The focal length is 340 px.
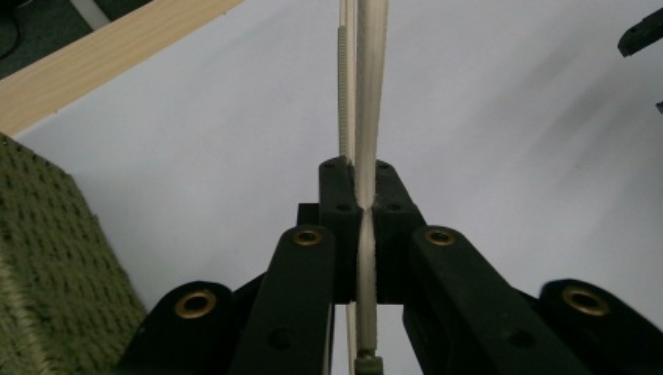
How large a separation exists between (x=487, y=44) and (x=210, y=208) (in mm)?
332

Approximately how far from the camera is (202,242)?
0.277m

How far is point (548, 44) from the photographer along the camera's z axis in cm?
36.8

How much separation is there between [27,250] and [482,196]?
0.315m

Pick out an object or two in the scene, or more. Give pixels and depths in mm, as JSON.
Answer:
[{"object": "bar", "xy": [368, 117], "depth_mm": 81}, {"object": "white sheet", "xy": [508, 141], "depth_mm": 319}]

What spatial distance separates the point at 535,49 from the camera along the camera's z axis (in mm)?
365

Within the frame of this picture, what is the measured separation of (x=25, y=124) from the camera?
340mm

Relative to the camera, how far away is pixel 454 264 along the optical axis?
68 millimetres

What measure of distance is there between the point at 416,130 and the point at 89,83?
34.8cm

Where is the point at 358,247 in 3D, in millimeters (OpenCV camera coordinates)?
(7, 15, 87)

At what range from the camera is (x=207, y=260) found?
0.271m

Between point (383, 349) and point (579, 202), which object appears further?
point (579, 202)

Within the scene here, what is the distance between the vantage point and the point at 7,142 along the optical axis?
23.3 cm

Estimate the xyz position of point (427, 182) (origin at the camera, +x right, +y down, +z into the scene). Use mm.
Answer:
(85, -5, 300)

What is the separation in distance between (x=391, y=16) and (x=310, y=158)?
0.201 metres

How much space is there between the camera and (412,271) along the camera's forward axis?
81 millimetres

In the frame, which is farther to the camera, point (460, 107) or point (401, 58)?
point (401, 58)

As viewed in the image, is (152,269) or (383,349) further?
(152,269)
